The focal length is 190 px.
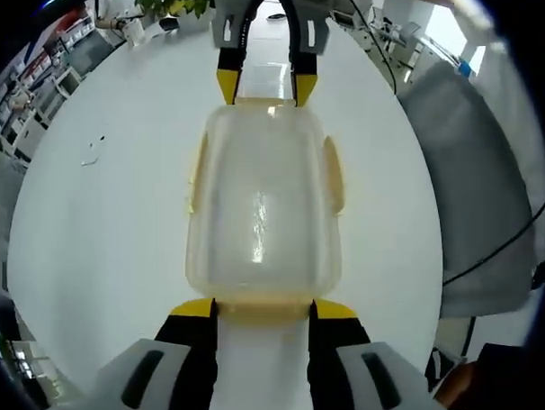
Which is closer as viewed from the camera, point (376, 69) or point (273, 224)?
point (273, 224)

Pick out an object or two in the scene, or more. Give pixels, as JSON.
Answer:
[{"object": "clear plastic container", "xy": [263, 205]}, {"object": "white round table", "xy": [96, 241]}, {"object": "end latch", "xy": [263, 305]}, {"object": "grey chair", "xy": [474, 195]}]

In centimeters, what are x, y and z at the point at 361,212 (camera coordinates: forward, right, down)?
(20.8, 10.5, 0.8)

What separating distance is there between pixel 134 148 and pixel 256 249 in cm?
25.3

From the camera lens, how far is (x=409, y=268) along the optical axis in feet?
0.60

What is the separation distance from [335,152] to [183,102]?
0.26 m

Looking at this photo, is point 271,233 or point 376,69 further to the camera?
point 376,69

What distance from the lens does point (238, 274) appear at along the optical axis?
0.15 meters

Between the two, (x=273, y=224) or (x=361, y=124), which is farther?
(x=361, y=124)

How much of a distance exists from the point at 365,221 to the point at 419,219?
0.10 meters

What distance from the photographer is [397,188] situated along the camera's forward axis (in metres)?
0.22

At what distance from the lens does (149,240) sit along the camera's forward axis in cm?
18.8

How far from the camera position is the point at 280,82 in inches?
11.39

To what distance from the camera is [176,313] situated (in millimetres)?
78

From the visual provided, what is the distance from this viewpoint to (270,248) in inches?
6.45

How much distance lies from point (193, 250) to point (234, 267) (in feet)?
0.17

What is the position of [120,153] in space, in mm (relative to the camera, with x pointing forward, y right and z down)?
(232, -248, -88)

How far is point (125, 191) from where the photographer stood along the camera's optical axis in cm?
20.8
